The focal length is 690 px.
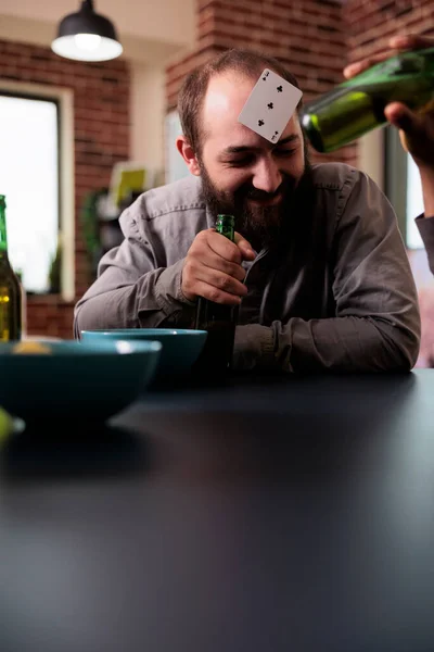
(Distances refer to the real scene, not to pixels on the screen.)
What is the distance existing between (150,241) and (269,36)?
11.9ft

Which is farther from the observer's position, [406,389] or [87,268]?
[87,268]

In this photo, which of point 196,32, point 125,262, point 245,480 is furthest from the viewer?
point 196,32

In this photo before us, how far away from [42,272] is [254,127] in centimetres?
455

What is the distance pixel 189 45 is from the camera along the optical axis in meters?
4.77

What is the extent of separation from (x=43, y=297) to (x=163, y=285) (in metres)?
4.35

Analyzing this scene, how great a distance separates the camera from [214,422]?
67cm

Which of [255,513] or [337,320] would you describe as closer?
[255,513]

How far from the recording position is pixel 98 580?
0.98 ft

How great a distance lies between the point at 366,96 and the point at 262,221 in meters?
0.68

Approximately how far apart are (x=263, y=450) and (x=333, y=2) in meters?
5.12

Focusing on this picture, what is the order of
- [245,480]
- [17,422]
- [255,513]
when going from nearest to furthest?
[255,513], [245,480], [17,422]

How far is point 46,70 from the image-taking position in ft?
18.0

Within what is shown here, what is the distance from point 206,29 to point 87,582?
15.9 feet

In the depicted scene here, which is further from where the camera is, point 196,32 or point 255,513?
point 196,32

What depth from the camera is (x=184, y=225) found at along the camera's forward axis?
164cm

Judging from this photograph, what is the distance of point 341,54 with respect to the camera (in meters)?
5.03

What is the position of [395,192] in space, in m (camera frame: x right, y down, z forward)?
(1.23, -0.91, 4.73)

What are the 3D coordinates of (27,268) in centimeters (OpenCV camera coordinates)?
(-152, -46, 553)

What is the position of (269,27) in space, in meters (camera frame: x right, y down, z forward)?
(0.36, -2.06, 4.76)

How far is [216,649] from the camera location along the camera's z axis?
0.24 m

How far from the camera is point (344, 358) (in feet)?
4.06

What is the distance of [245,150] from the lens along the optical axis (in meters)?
1.50
